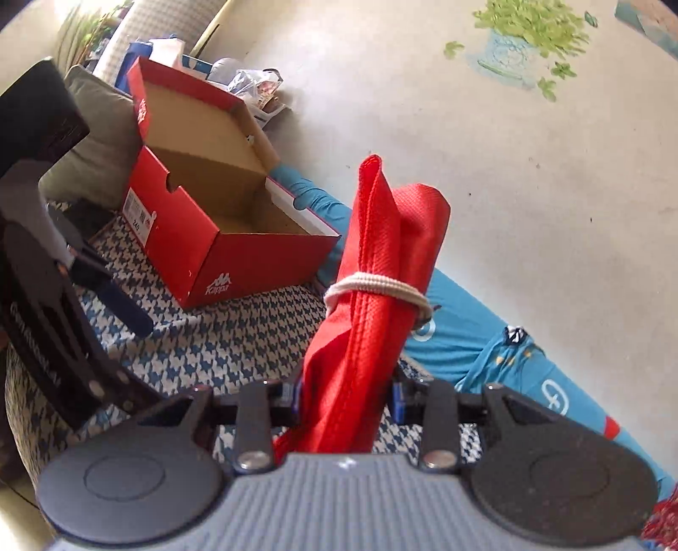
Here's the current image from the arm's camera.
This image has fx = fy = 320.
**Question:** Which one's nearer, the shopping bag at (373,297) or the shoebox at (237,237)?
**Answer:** The shopping bag is the nearer one.

